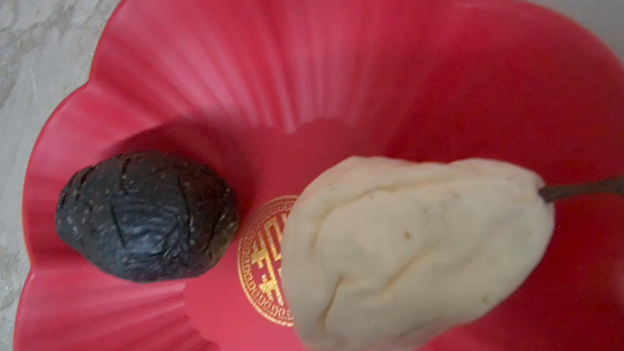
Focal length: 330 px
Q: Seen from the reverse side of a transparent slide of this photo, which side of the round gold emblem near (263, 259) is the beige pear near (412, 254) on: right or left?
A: left
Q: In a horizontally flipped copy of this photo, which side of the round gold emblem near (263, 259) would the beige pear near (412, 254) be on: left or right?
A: left
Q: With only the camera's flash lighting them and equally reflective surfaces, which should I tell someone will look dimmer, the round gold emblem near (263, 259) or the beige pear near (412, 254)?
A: the round gold emblem
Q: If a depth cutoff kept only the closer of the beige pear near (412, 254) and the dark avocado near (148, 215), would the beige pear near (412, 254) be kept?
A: yes
